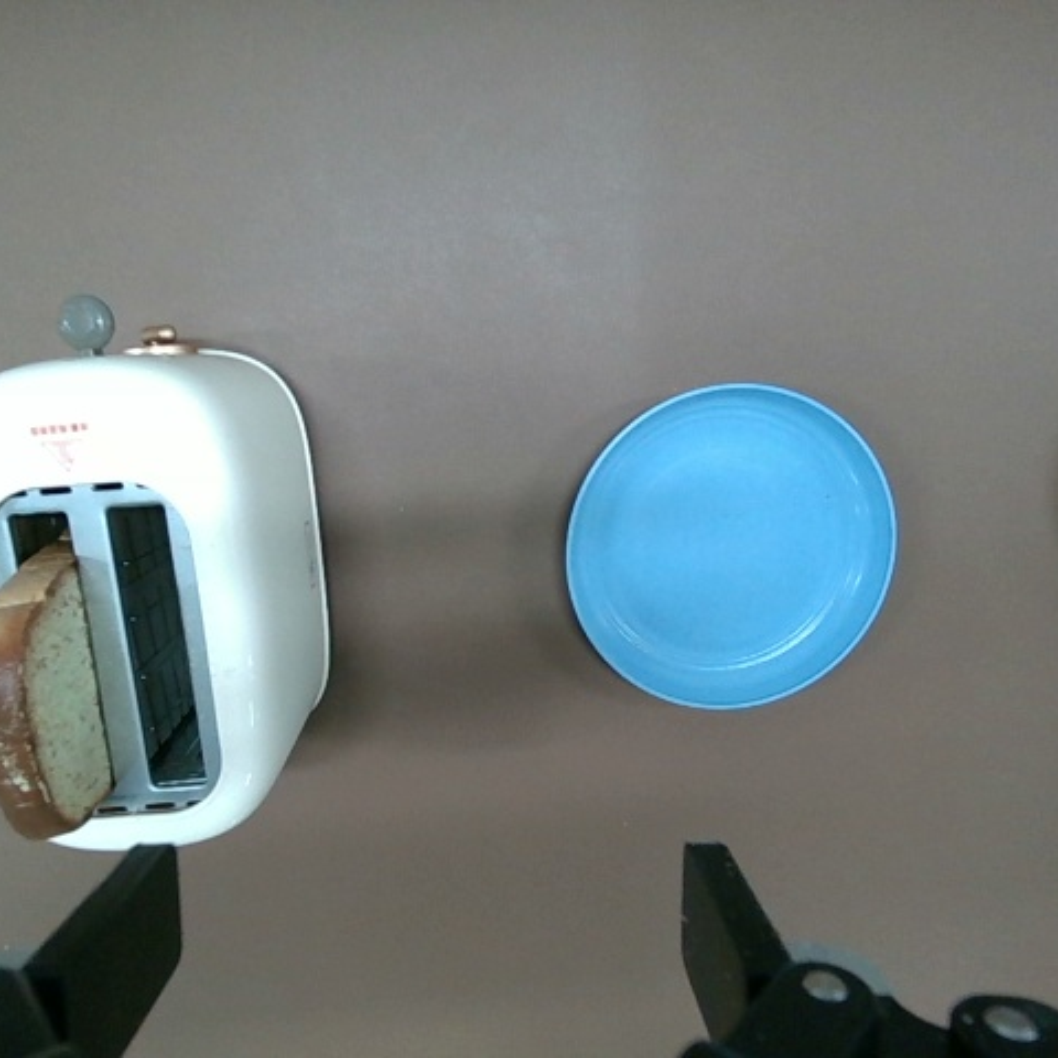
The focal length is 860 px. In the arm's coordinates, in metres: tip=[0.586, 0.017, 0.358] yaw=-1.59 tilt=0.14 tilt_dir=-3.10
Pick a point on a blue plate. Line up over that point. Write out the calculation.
Blue plate: pixel (732, 527)
Where the gripper would land: (465, 502)
Gap right in the image ≈ 0.164 m
Gap up in the image ≈ -0.019 m
Image right, in the arm's axes = (cos(yaw), sin(yaw)) = (cos(-1.59), sin(-1.59)) = (-0.019, -1.000)
Image up, in the arm's axes = (-sin(yaw), cos(yaw)) = (1.000, -0.019)
Move = gap right · image right + gap up · image up = 0.164 · (-0.019, -1.000) + (-0.019) · (1.000, -0.019) = (-0.022, -0.164) m
New position = tip + move = (0.586, 0.017) + (-0.022, -0.164) = (0.564, -0.147) m
Distance to move = √((-0.022)² + (-0.164)²) = 0.165 m
Already lined up (within 0.02 m)? 0.165 ≥ 0.02, so no
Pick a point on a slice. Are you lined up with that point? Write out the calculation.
Slice: pixel (36, 710)
Where the gripper would land: (465, 502)
Gap right in the image ≈ -0.157 m
Gap up in the image ≈ -0.034 m
Image right, in the arm's axes = (cos(yaw), sin(yaw)) = (cos(-1.59), sin(-1.59)) = (-0.019, -1.000)
Image up, in the arm's axes = (-sin(yaw), cos(yaw)) = (1.000, -0.019)
Move = gap right · image right + gap up · image up = -0.157 · (-0.019, -1.000) + (-0.034) · (1.000, -0.019) = (-0.031, 0.158) m
New position = tip + move = (0.586, 0.017) + (-0.031, 0.158) = (0.555, 0.175) m
Distance to move = √((-0.031)² + 0.158²) = 0.161 m
Lined up (within 0.02 m)? 0.161 ≥ 0.02, so no
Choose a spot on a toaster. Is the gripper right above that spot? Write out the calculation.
Toaster: pixel (159, 452)
Where the gripper would land: (465, 502)
Gap right in the image ≈ -0.121 m
Gap up in the image ≈ 0.055 m
Image right, in the arm's axes = (cos(yaw), sin(yaw)) = (cos(-1.59), sin(-1.59)) = (-0.019, -1.000)
Image up, in the arm's axes = (-sin(yaw), cos(yaw)) = (1.000, -0.019)
Move = gap right · image right + gap up · image up = -0.121 · (-0.019, -1.000) + 0.055 · (1.000, -0.019) = (0.057, 0.120) m
New position = tip + move = (0.586, 0.017) + (0.057, 0.120) = (0.643, 0.137) m
Distance to move = √(0.057² + 0.120²) = 0.133 m
Lined up (within 0.02 m)? 0.133 ≥ 0.02, so no
